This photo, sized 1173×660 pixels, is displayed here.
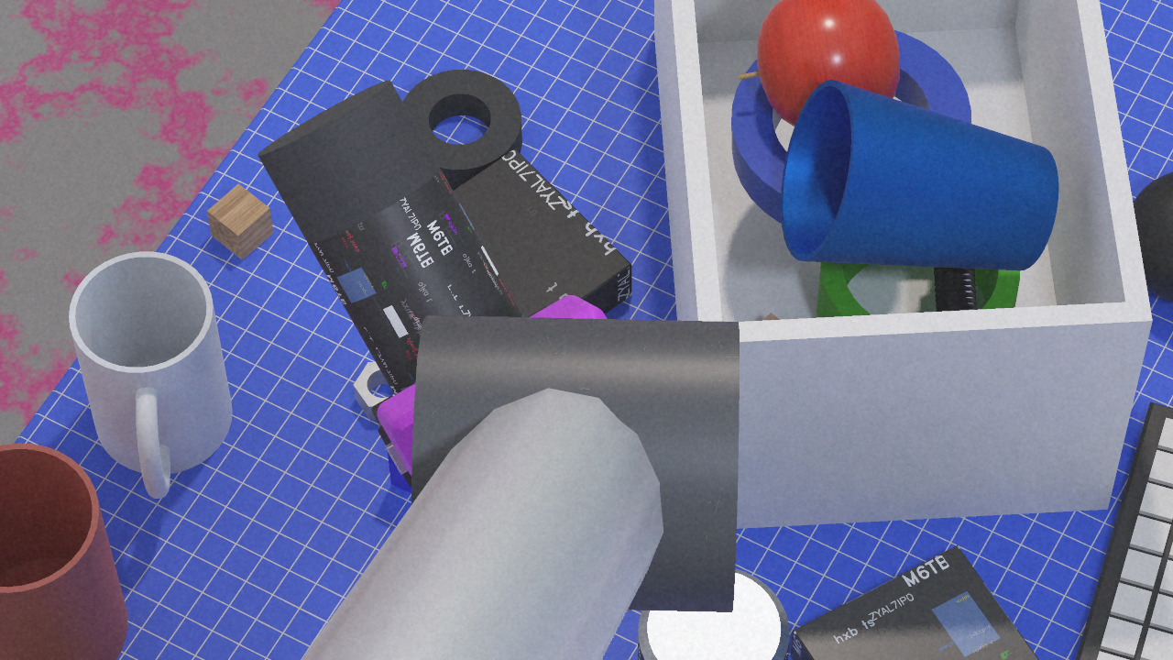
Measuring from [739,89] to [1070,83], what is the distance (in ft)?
0.524

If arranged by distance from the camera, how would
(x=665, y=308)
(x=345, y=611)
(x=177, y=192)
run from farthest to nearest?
(x=177, y=192), (x=665, y=308), (x=345, y=611)

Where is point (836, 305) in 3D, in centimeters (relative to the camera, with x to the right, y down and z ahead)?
(12.1, -1.2, 168.9)

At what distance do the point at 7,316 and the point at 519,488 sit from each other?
155.6cm

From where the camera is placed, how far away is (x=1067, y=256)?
5.591 feet

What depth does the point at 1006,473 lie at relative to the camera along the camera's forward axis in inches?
64.99

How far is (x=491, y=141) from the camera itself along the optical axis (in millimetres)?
1782

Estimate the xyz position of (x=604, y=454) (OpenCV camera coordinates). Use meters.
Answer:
(0.005, 0.038, 1.057)

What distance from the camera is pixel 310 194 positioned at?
1355 mm

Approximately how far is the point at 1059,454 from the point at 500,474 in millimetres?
666

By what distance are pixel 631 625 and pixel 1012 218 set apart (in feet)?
0.865

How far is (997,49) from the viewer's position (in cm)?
183.0

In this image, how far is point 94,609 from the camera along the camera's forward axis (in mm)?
1596

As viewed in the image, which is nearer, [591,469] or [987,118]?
[591,469]

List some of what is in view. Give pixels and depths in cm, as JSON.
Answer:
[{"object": "mug", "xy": [146, 331], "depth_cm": 171.0}, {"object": "block", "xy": [240, 222], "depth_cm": 175.3}]

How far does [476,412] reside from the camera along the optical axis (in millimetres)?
1085

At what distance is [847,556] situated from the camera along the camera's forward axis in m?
1.673

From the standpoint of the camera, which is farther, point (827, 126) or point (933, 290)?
point (933, 290)
